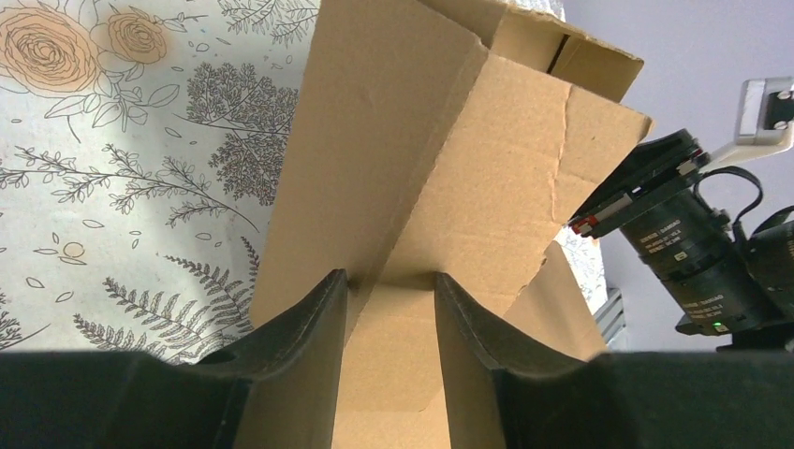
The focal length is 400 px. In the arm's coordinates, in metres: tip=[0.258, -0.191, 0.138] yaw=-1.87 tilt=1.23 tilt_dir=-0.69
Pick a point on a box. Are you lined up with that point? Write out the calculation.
Box: at (464, 130)
Going straight down, the gripper lands at: (393, 279)
Offset right in the picture ≈ -0.021 m, after correcting for the viewing angle (in raw pixels, the point is right of the landing spot)
Offset up in the picture ≈ 0.037 m
Picture right, in the arm's axes = (cos(yaw), sin(yaw)) = (cos(-1.87), sin(-1.87)) = (-0.295, -0.956)
Picture up, in the arm's axes = (-sin(yaw), cos(yaw)) = (0.956, -0.295)
Move = offset right · picture right + offset up · picture up = -0.021 · (-0.295, -0.956) + 0.037 · (0.956, -0.295) = (0.042, 0.009) m
New position = tip + move = (0.258, -0.191) + (0.042, 0.009) = (0.300, -0.182) m
Distance to move = √(0.042² + 0.009²) = 0.043 m
Lined up (within 0.02 m)? 0.043 ≥ 0.02, so no
